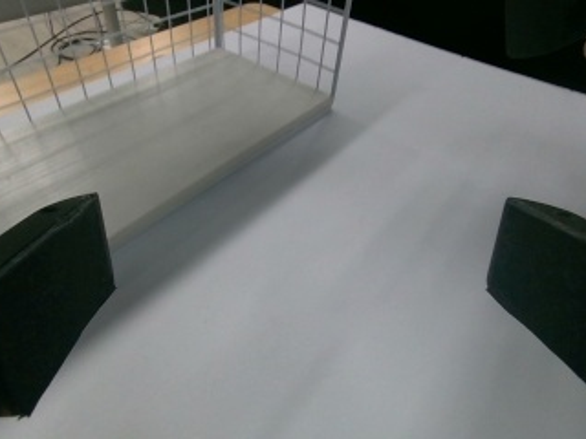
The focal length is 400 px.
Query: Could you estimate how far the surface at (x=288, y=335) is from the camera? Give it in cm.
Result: 21.6 centimetres
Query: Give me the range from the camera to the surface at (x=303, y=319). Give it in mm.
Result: 224 millimetres
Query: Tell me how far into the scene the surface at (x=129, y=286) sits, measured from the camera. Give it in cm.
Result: 22.8 centimetres
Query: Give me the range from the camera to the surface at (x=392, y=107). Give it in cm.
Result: 39.9 centimetres
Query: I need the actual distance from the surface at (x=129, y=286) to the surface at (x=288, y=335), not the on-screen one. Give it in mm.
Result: 97 millimetres
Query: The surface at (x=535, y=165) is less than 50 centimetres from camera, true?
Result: Yes
